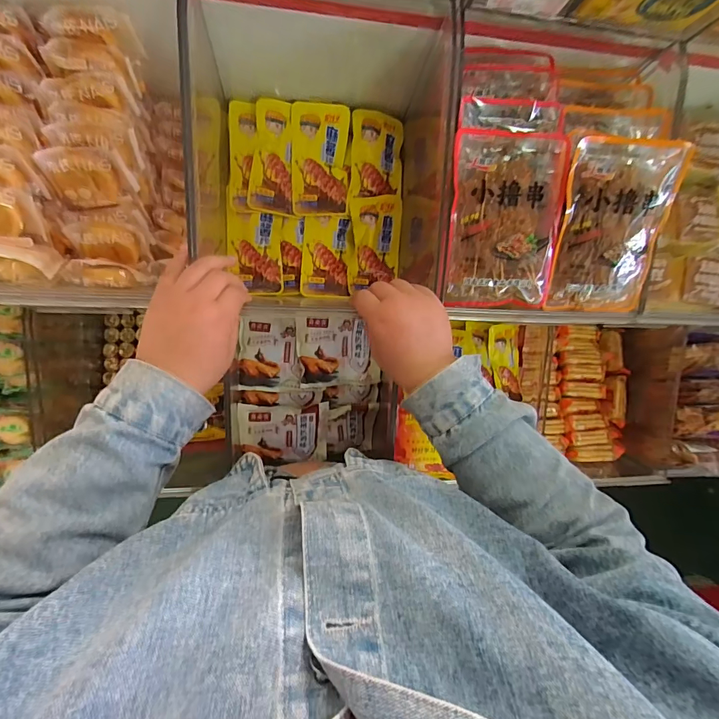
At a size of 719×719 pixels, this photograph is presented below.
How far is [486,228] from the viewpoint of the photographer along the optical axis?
0.406 metres

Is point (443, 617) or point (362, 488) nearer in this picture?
point (443, 617)

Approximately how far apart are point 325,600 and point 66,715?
11.9cm

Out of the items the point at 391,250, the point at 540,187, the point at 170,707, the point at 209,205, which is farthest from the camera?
the point at 391,250

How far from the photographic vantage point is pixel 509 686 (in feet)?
0.625

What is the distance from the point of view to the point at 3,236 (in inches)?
15.56

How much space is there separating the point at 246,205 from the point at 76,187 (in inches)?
6.93

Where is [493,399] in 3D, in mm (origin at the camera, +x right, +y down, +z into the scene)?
(125, 38, 373)

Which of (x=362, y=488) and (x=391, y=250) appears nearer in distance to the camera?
(x=362, y=488)

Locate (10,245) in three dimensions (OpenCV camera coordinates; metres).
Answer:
(-0.344, -0.112, 0.393)

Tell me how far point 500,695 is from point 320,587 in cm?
10.3

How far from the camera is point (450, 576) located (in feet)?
0.752

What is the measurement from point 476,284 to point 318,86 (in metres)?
0.342

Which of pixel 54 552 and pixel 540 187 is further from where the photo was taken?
pixel 540 187

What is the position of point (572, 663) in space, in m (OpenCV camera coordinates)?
(0.102, 0.145, 0.191)

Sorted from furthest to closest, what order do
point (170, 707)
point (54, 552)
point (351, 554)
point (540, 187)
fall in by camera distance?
point (540, 187), point (54, 552), point (351, 554), point (170, 707)

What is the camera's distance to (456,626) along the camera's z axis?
0.684 feet

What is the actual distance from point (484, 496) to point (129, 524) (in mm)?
298

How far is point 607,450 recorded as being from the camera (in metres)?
0.755

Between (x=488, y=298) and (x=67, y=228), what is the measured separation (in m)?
0.459

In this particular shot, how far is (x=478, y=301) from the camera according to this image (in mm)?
437

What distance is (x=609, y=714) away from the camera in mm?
175

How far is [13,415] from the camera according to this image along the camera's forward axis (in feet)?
1.781
